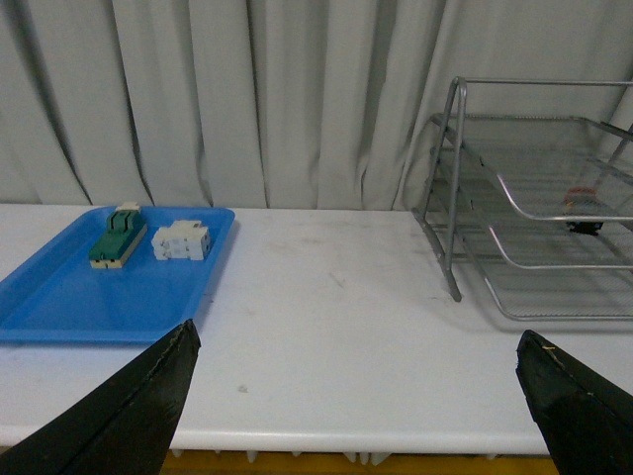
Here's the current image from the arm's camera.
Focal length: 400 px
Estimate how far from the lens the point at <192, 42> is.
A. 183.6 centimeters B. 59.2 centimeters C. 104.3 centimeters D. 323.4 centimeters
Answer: B
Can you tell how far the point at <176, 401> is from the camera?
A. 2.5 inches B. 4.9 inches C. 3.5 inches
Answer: C
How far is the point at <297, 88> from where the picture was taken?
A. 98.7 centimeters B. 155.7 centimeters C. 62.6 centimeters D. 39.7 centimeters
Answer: C
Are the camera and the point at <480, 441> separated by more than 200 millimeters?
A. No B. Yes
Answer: B
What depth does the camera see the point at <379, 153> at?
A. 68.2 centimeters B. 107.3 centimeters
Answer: A
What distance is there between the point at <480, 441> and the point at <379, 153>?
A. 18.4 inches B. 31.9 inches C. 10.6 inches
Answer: A
